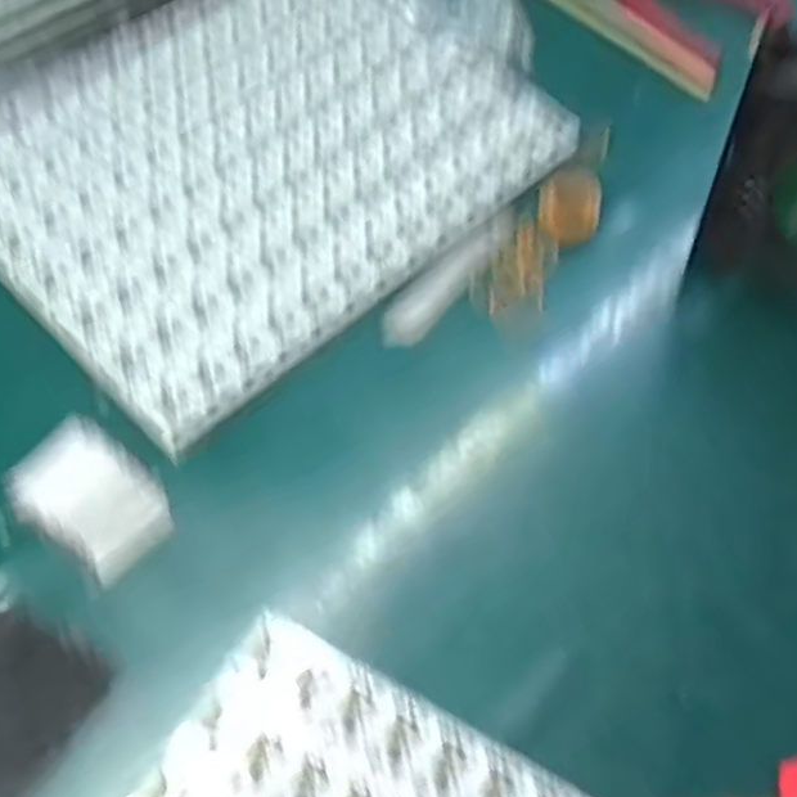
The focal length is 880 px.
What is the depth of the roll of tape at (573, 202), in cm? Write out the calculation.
Endpoints: (569, 167), (569, 248)
True size ~ 4.5 cm
Size in pixels = 248 - 167 = 81 px
Depth = focal length * true size / size in pixels = 880 * 4.5 / 81 = 48.9 cm
